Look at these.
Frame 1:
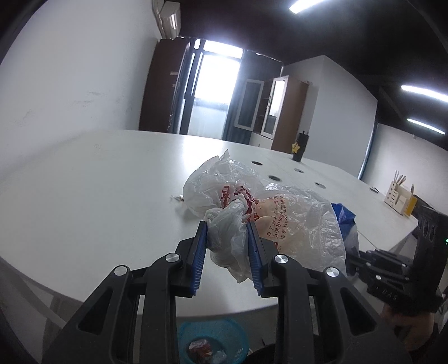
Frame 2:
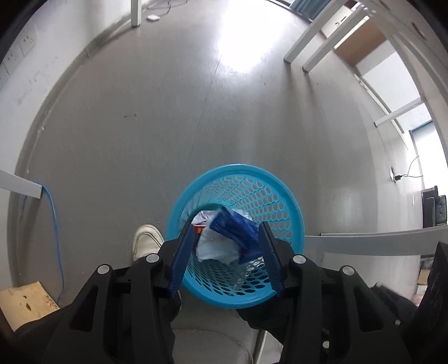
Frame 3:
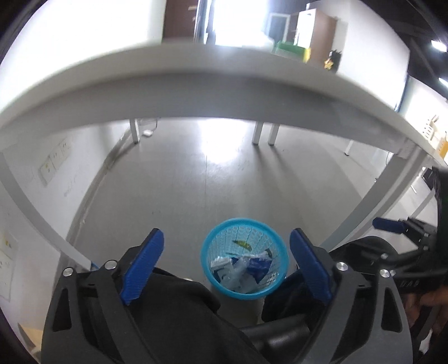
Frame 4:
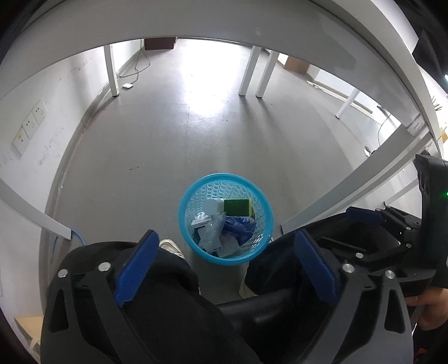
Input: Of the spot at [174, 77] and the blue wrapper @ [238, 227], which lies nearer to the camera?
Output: The blue wrapper @ [238, 227] is closer.
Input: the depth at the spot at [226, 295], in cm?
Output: Estimated at 54.3cm.
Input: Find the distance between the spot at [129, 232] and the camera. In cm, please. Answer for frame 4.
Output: It's roughly 58.2cm from the lens.
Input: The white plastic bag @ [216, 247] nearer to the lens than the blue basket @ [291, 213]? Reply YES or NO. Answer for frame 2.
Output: NO
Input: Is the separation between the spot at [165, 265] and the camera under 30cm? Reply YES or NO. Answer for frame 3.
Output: NO
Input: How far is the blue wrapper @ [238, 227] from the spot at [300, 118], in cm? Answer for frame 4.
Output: Roughly 112.5cm.
